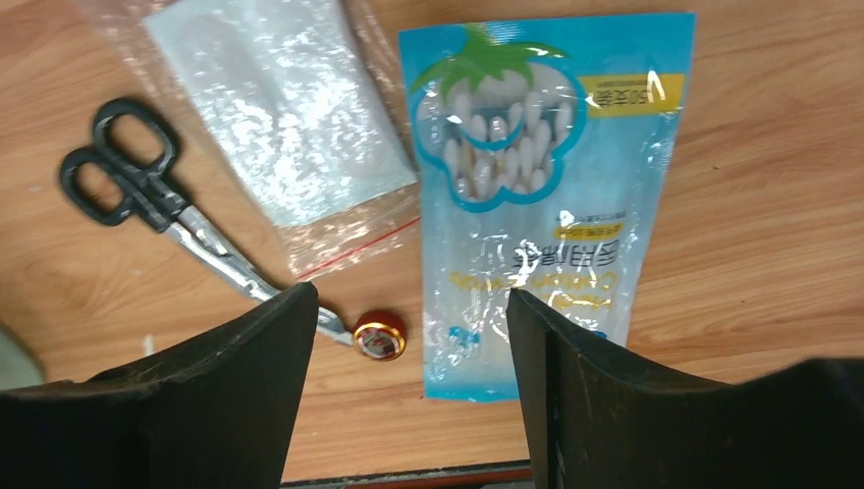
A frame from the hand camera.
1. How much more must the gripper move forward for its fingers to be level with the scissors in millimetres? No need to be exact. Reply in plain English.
Looking down the gripper's axis, the fingertips are behind the scissors by 50 millimeters.
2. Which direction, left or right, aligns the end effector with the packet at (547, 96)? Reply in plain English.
In this image, the packet at (547, 96) sits on the gripper's right.
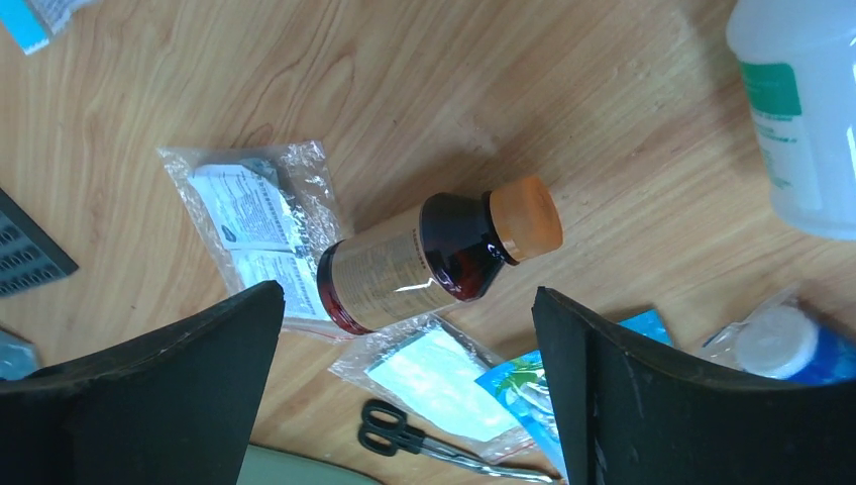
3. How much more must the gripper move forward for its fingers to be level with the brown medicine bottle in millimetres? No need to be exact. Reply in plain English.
Looking down the gripper's axis, the fingertips are behind the brown medicine bottle by 13 millimeters.
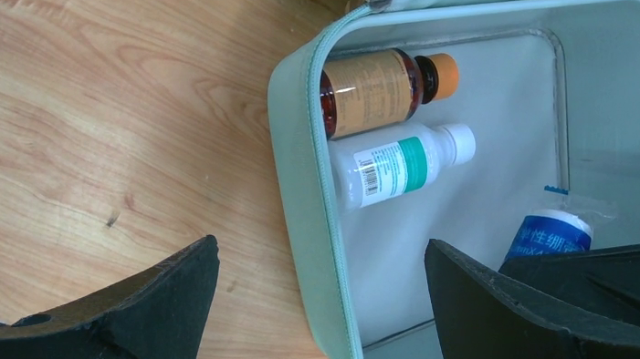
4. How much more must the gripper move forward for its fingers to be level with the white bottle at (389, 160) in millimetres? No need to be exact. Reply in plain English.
Looking down the gripper's axis, the fingertips are behind the white bottle at (389, 160) by 80 millimeters.
